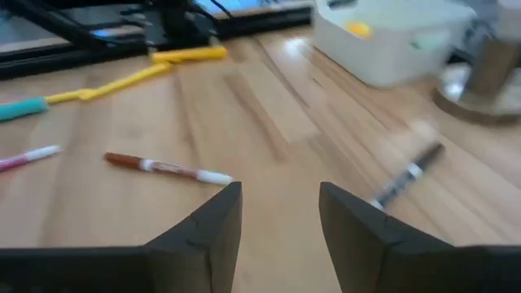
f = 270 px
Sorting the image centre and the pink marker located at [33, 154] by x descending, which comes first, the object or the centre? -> The centre.
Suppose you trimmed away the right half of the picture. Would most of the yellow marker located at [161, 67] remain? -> Yes.
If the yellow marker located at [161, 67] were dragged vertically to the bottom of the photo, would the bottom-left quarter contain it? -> Yes.
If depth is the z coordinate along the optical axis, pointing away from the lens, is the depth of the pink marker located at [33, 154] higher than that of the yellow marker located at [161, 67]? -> No.
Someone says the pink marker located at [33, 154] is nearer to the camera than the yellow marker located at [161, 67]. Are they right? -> Yes.
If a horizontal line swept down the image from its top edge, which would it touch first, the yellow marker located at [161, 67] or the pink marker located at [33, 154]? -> The yellow marker.
